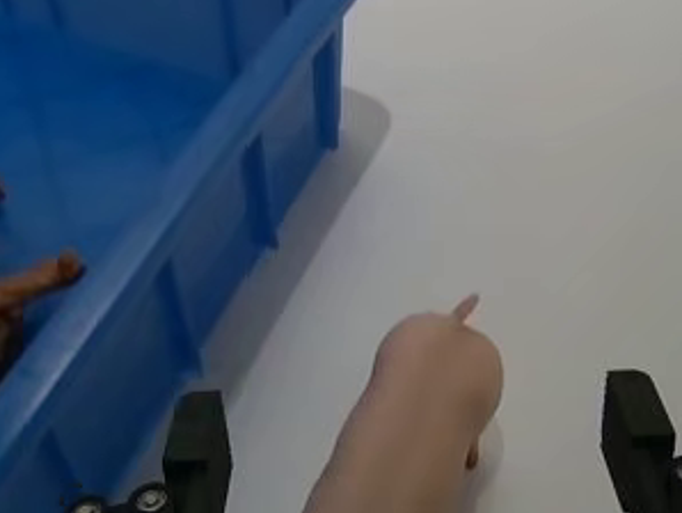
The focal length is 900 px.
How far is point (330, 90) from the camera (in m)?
0.285
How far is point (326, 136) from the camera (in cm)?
30.0
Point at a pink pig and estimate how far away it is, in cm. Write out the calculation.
Pixel: (381, 509)
Endpoints: (340, 440), (456, 508)
Apparent span = √((456 − 340)² + (508 − 440)²) = 134 px
Real span ≈ 2.8 cm
Depth = focal length × real span ÷ apparent span = 900 × 2.8 ÷ 134 = 18.8 cm
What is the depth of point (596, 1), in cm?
37.2
